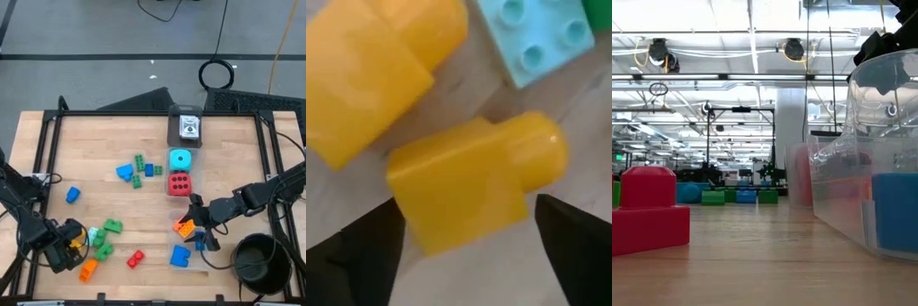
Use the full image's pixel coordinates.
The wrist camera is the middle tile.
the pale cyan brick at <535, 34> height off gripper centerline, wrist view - Up: 6 cm.
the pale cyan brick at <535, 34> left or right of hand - Right.
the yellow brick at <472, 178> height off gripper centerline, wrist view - Up: 2 cm.
